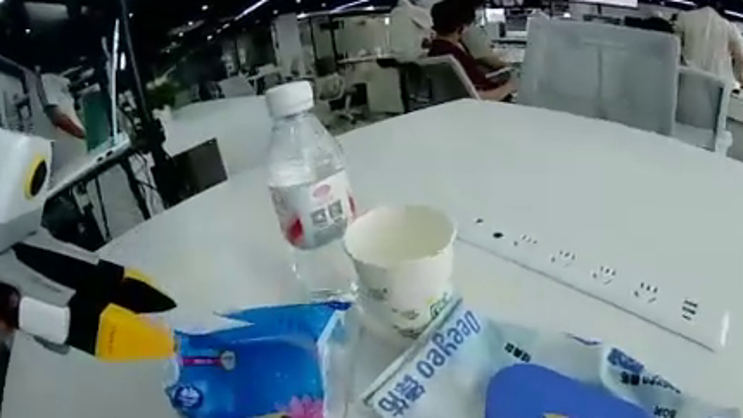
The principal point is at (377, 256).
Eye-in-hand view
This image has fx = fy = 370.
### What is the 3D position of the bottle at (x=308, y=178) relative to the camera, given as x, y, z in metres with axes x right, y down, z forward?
(-0.067, -0.056, 0.246)

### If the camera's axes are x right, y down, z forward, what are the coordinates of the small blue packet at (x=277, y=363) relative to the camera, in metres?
(-0.079, 0.065, 0.213)

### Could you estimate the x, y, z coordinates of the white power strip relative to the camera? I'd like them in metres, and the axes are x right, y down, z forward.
(0.233, 0.045, 0.248)

